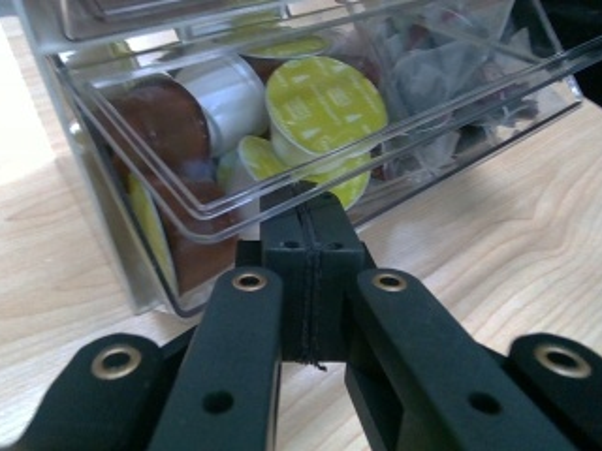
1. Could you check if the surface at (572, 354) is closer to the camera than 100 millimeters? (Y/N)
Y
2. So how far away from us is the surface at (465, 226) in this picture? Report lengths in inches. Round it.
Roughly 11 inches.
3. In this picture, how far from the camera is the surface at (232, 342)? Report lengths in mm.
Roughly 62 millimeters.
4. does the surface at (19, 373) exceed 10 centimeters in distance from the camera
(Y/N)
Y
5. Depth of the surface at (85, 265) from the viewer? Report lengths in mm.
210 millimeters.
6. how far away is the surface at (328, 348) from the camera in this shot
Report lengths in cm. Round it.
Estimated at 9 centimeters.
